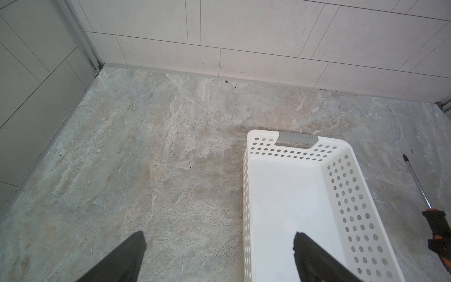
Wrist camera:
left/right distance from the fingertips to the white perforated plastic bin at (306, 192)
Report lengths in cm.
18.0 centimeters to the right
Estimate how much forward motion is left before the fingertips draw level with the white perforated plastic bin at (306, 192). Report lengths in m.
~0.193 meters
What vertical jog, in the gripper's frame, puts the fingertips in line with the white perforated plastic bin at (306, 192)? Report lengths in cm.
15.1 centimeters down
